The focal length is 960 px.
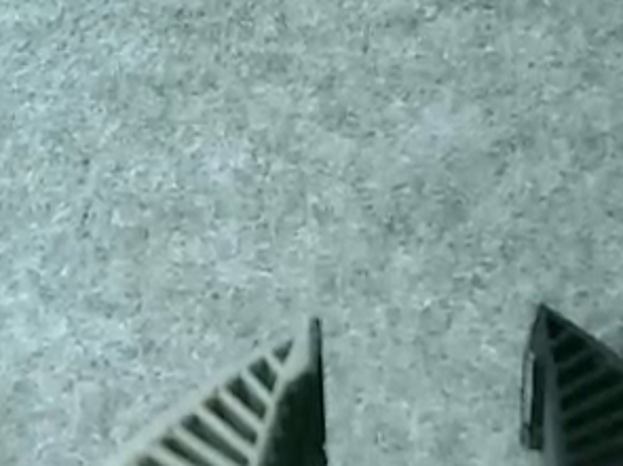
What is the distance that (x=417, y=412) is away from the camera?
0.569 feet

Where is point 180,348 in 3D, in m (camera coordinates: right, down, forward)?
(-0.026, 0.023, 0.198)

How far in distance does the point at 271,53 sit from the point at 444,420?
8.7 centimetres

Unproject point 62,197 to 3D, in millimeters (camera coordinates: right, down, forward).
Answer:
(-56, -8, 222)

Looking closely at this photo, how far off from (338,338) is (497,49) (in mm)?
64

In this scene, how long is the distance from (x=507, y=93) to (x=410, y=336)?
0.050m

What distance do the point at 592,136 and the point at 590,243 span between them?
0.020 metres

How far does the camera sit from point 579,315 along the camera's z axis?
0.165 metres

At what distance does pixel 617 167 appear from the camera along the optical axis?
6.64 inches

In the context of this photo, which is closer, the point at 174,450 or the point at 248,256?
the point at 174,450

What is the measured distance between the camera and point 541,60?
18.0 cm

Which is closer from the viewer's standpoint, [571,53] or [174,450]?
[174,450]

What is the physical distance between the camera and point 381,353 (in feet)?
0.586

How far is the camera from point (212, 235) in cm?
20.2

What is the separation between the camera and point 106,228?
21.4cm

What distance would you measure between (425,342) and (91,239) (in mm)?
81

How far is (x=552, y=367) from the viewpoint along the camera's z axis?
0.107 metres

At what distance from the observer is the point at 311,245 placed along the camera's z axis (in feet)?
0.626

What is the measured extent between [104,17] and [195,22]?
2.6 centimetres

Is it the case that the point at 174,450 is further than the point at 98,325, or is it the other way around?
the point at 98,325

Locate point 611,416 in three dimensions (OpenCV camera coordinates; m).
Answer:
(0.031, 0.019, 0.098)
